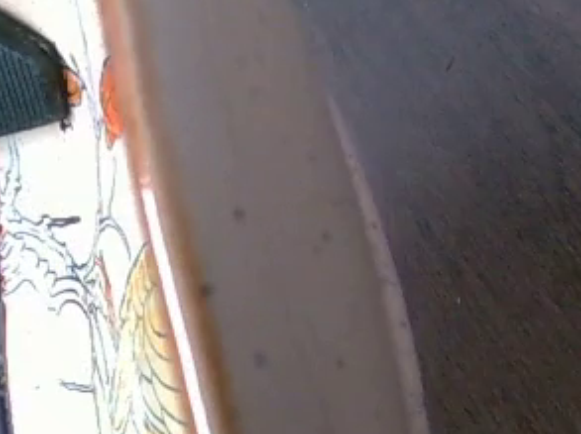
[request] Would you say pixel (564, 347) sits under 200 mm away from the camera? Reply YES or NO.
[reply] YES
[request] Work out which of pixel (278, 339) and pixel (470, 250) is closer to the camera. Reply in plain English.
[reply] Pixel (278, 339), I think.
[request] How far into the scene is pixel (445, 282), counting from the camera? Reply in plain English.
[reply] That's 190 mm.
[request] Could you check if pixel (234, 157) is closer to the camera than 52 mm? Reply YES or NO.
[reply] NO
[request] farther from camera: pixel (546, 391) than pixel (324, 157)? Reply YES or NO.
[reply] YES
[request] Report the point-to-point distance between pixel (564, 347) and pixel (546, 391). Reply in plain English.
[reply] That's roughly 10 mm.
